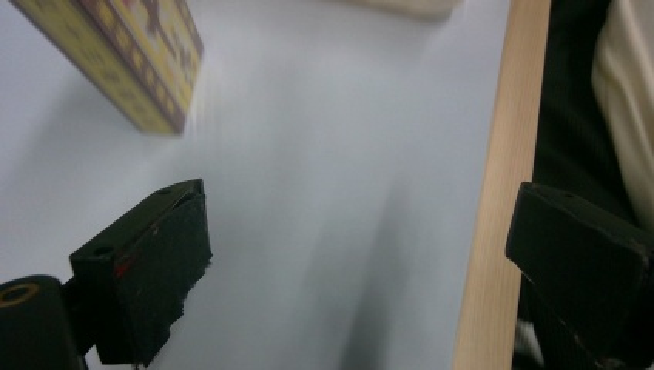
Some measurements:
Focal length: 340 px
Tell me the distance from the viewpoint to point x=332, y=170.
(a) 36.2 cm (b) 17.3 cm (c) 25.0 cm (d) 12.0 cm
(b) 17.3 cm

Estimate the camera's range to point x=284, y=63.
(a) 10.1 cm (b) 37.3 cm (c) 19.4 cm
(c) 19.4 cm

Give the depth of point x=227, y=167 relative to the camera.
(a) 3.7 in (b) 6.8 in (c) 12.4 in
(b) 6.8 in

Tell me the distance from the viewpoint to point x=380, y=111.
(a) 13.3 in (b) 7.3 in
(b) 7.3 in

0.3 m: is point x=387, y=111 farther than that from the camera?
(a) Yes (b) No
(b) No

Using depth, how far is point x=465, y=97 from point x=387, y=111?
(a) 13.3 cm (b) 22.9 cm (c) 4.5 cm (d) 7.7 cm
(c) 4.5 cm

